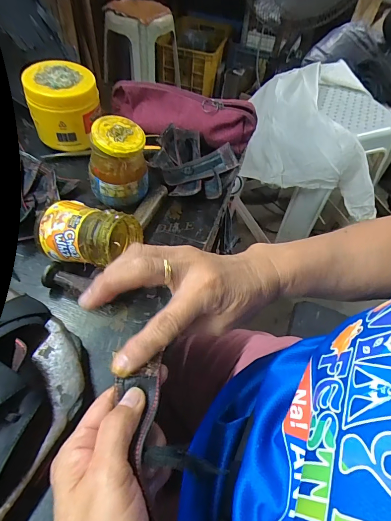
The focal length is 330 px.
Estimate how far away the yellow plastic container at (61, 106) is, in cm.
48.4
